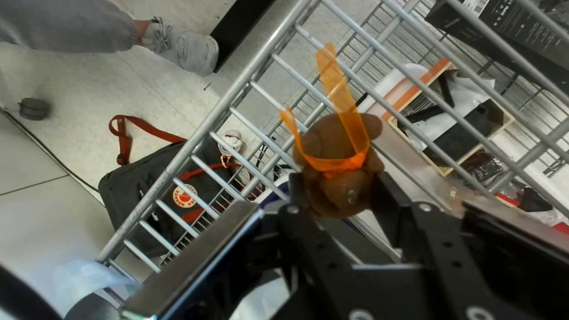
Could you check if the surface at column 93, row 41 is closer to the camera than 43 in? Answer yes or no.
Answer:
yes
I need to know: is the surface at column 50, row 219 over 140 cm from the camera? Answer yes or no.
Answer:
no
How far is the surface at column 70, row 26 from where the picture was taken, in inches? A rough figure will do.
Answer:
Approximately 21 in.
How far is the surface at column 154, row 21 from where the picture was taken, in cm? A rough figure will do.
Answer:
I'd say 72 cm.
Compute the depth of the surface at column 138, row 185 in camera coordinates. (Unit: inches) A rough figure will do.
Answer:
Roughly 32 in from the viewpoint.
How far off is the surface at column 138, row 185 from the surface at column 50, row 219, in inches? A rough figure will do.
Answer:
That's roughly 10 in.
